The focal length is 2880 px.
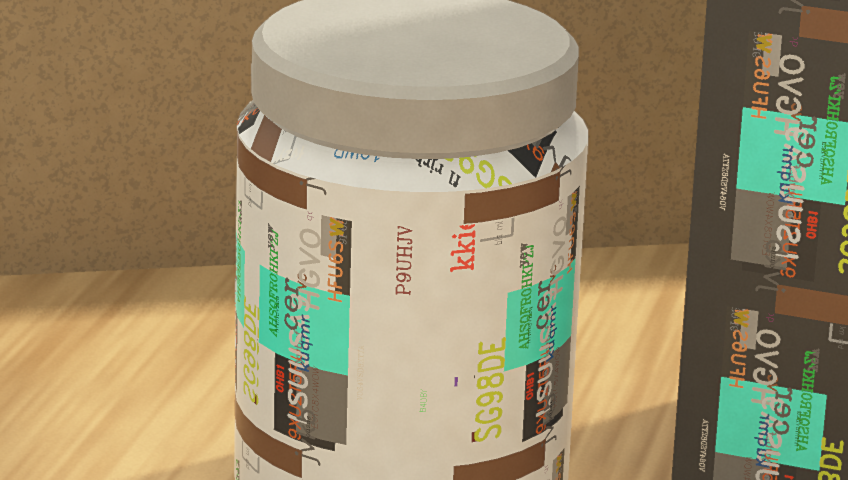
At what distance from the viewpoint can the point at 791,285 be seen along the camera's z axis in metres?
0.599

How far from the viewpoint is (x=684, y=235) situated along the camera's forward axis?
2.507 ft

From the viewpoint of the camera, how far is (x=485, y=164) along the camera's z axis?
0.565m

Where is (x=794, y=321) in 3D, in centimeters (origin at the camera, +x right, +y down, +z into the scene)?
(7.7, 1.7, 60.2)

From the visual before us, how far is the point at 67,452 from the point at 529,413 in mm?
114

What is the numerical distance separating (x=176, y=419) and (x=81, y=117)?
9.8cm

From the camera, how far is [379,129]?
0.558 meters

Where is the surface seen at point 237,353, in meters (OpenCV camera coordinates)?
(-0.039, 0.024, 0.604)

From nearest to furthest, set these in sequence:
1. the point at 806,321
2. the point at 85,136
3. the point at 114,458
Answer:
1. the point at 806,321
2. the point at 114,458
3. the point at 85,136

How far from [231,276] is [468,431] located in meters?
0.166

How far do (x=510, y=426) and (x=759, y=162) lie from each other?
75 millimetres

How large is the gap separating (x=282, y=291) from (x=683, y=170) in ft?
0.671

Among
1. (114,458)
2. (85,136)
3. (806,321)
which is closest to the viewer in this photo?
(806,321)

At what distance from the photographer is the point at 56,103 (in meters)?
0.716

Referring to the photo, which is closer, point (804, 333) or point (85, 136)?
point (804, 333)

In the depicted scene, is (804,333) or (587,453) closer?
(804,333)

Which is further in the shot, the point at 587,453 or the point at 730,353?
the point at 587,453

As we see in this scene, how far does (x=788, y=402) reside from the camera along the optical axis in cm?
60.9

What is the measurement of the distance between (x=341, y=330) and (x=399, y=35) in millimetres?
62

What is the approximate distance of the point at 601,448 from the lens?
65.2 centimetres

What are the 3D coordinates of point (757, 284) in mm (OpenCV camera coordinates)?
(70, 9, 601)

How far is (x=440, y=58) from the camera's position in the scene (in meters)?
0.572

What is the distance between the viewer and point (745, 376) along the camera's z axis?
61.0 cm
